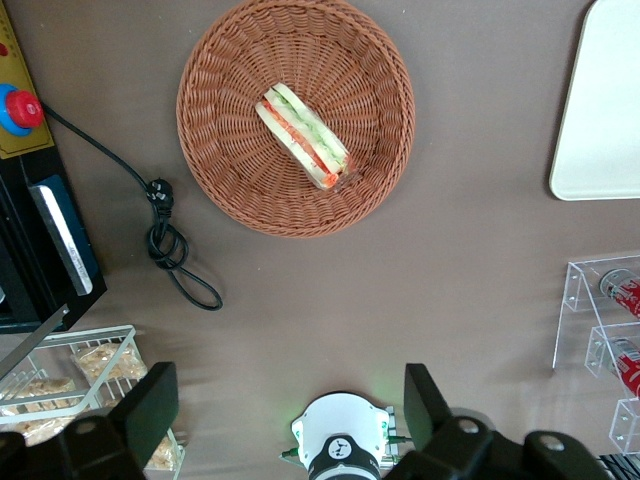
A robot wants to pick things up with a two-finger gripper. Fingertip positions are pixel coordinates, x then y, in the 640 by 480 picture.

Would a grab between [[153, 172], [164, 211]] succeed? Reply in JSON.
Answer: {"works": false, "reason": "finger_hits_object"}

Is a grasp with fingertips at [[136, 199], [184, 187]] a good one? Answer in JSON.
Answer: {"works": true}

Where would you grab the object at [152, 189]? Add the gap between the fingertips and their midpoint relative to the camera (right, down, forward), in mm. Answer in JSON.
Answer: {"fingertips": [[140, 200], [182, 192]], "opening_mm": 63, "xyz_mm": [-230, -69, 550]}

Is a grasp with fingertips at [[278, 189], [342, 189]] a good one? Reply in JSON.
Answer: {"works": false, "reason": "slips"}

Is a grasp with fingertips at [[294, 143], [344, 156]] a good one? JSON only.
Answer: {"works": false, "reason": "slips"}

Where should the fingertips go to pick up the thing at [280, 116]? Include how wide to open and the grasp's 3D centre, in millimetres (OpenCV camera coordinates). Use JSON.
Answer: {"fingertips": [[302, 168], [338, 131]], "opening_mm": 60, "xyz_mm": [-3, -111, 453]}

